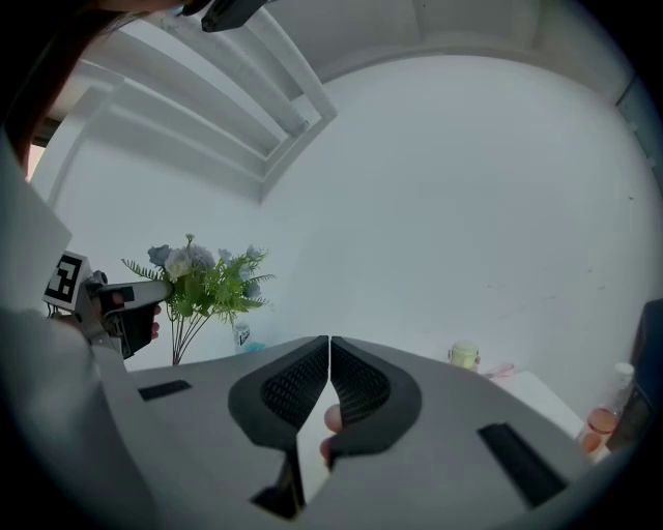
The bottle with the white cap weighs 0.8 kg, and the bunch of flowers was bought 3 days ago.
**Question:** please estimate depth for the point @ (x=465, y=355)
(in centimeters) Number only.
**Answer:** 27.4

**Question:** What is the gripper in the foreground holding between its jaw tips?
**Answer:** Nothing; its tips are empty.

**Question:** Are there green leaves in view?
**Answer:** Yes, there are green leaves in view on the left.

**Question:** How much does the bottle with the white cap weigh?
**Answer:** 0.8 kg

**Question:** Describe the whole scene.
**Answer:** A wide-angle view looks past the dark jaws of a gripper toward a plain white wall. A bunch of pale flowers with greenery is on the left, next to another hand-held device with a black-and-white marker. On the right, a few small items sit on a white surface, including a bottle with a white cap.

